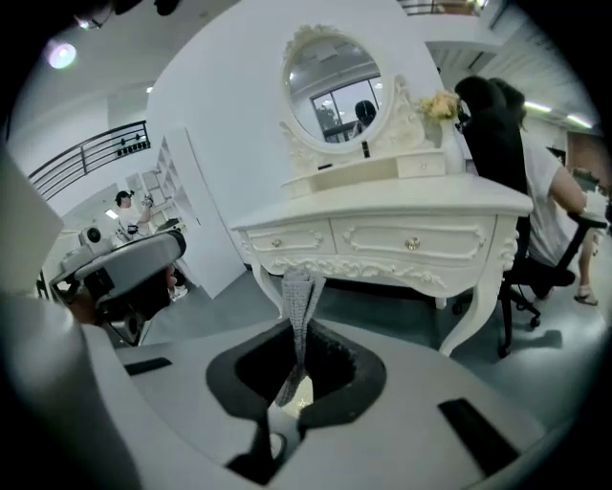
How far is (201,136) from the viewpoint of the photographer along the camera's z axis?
97.8 cm

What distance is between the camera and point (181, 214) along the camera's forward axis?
1.588 metres

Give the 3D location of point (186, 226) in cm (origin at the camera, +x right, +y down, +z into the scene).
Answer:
(-160.6, -29.7, 165.5)

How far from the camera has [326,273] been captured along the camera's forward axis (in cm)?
47.8

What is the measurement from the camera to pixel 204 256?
1.381m

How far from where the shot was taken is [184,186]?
3.770 feet

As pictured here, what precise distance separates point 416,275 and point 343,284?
2.576ft

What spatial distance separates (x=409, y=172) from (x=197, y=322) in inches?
76.15

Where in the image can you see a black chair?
[495, 139]

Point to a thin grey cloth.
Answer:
(301, 291)

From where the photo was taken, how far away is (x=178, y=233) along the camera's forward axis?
10.5cm

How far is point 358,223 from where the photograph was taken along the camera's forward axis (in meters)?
0.333

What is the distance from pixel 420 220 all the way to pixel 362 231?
132 mm

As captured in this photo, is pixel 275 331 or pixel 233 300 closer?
pixel 275 331

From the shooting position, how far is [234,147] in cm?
88.0

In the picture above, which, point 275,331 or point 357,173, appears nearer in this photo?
point 275,331

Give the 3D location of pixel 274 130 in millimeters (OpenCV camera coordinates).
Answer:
(-164, -658, 673)

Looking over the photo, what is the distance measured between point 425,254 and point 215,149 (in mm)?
1516

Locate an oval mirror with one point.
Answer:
[336,81]

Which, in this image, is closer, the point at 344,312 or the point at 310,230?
the point at 310,230
